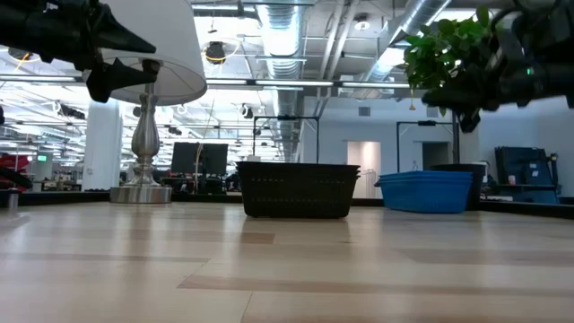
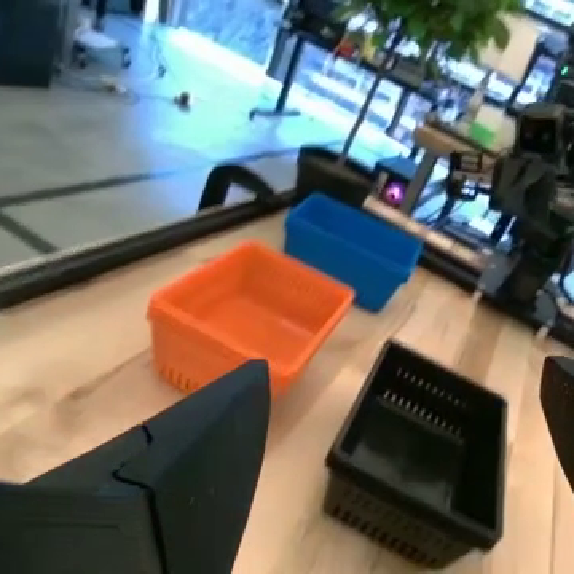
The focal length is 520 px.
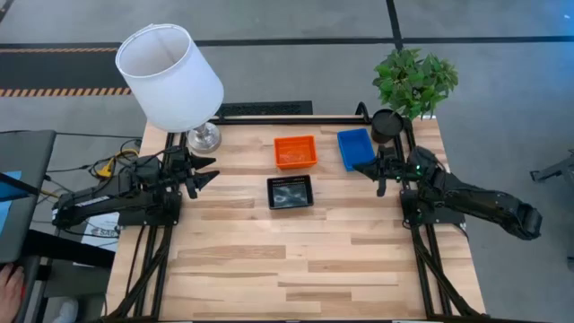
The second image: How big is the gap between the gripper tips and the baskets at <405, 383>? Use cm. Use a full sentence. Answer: The distance from the fingertips to the baskets at <405, 383> is 34.1 cm.
